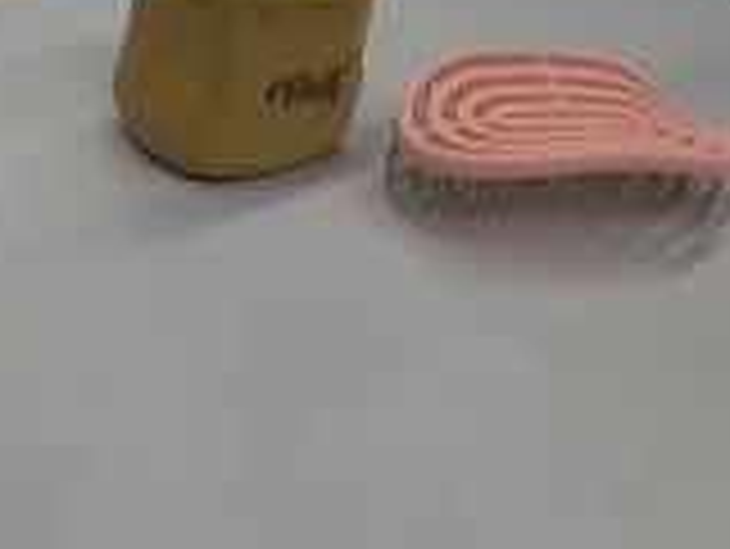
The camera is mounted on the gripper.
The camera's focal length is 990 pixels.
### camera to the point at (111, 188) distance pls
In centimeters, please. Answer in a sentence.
The z-distance from the camera to the point at (111, 188) is 31.1 cm.

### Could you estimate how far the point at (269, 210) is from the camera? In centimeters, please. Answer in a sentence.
The range from the camera to the point at (269, 210) is 32.0 cm.

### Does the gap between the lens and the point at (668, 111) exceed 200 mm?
Yes.

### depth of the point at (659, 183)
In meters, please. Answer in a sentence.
The camera sees the point at (659, 183) at a depth of 0.361 m.

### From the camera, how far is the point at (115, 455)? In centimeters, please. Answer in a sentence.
The camera sees the point at (115, 455) at a depth of 21.7 cm.

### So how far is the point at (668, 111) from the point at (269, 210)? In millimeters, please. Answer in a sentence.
The direct distance between the point at (668, 111) and the point at (269, 210) works out to 147 mm.

